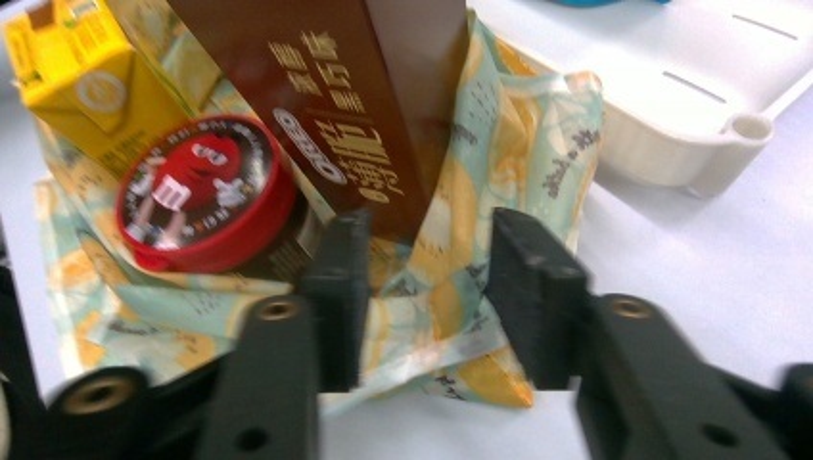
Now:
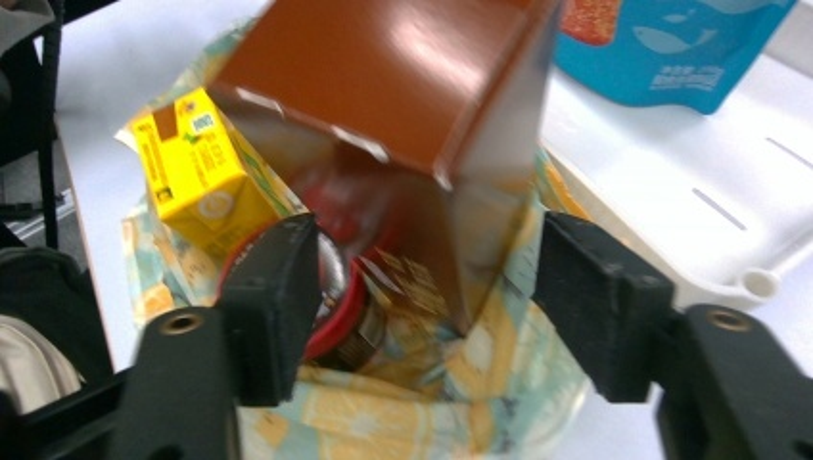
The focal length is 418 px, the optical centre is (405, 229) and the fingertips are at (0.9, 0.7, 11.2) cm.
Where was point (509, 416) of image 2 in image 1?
[477, 288]
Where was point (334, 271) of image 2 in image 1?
[252, 156]
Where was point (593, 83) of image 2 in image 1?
out of view
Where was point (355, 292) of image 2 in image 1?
[277, 180]
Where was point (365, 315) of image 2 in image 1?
[302, 223]
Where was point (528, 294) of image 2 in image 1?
[481, 139]
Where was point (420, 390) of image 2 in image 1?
[378, 297]
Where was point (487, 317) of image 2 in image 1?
[443, 183]
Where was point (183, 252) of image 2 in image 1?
[72, 163]
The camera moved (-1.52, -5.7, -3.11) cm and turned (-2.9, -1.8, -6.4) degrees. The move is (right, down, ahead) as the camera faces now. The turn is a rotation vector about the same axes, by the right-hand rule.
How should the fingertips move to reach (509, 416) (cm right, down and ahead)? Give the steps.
Same point in image 1: (477, 288)
Lens distortion: small
Corrected for the turn = (477, 288) rotated by (2.9, 1.8, 6.4) degrees = (484, 275)
Shift in y = 275 - 416 = -141 px
Pixels from centre = 275 - 229 = 46 px
Depth = (focal length * move down - pixels from centre * move ahead) / shift = (418 * (-5.7) - 46 * (-3.11)) / (-141) = (-2382.6 - (-143.06)) / (-141) = -2239.54 / (-141) = 15.9 cm
Right of the camera = (x - centre x) * depth / focal length = (509 - 405) * 15.9 / 418 = 4.0 cm
Down from the camera = (y - centre y) * depth / focal length = (416 - 229) * 15.9 / 418 = 7.1 cm
Offset = (right, down, depth) - fingertips = (4.0, 7.1, 15.9) - (0.9, 0.7, 11.2) = (3.1, 6.4, 4.7) cm
Is that point where the fingertips would close? no
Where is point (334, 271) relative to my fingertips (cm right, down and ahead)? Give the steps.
Same point in image 1: (252, 156)
Lens distortion: small
Corrected for the turn = (252, 156) rotated by (2.9, 1.8, 6.4) degrees = (275, 119)
Shift in y = 119 - 271 = -152 px
Pixels from centre = 119 - 229 = -110 px
Depth = (focal length * move down - pixels from centre * move ahead) / shift = (418 * (-5.7) - (-110) * (-3.11)) / (-152) = (-2382.6 - 342.1) / (-152) = -2724.7 / (-152) = 17.9 cm
Right of the camera = (x - centre x) * depth / focal length = (334 - 405) * 17.9 / 418 = -3.0 cm
Down from the camera = (y - centre y) * depth / focal length = (271 - 229) * 17.9 / 418 = 1.8 cm
Offset = (right, down, depth) - fingertips = (-3.0, 1.8, 17.9) - (0.9, 0.7, 11.2) = (-3.9, 1.1, 6.7) cm
Is that point where the fingertips would close? no
